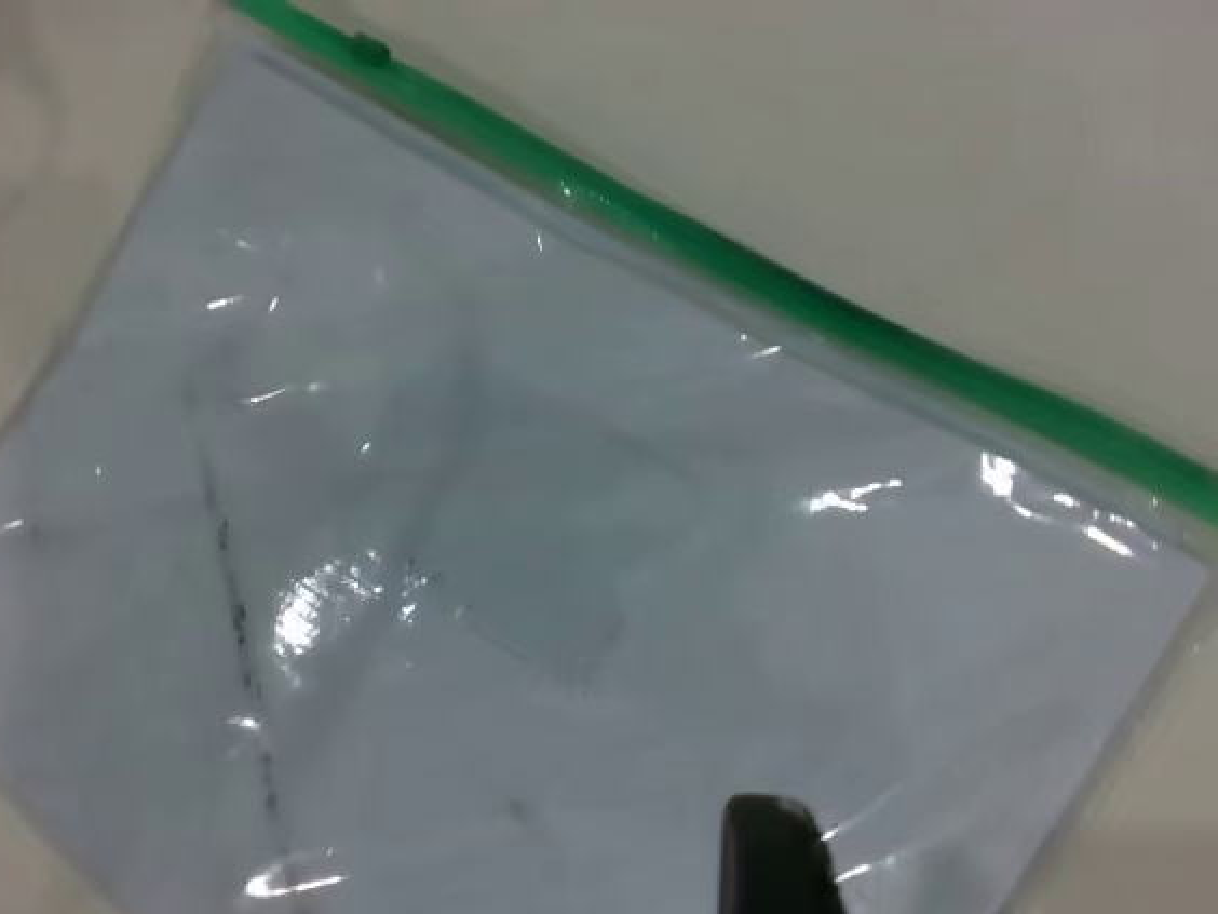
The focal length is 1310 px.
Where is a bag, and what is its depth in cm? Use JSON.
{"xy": [549, 608], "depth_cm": 33.9}
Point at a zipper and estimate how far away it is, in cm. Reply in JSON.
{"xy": [743, 269], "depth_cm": 34.6}
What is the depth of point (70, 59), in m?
0.435
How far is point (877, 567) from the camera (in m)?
0.317
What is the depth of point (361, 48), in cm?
40.1
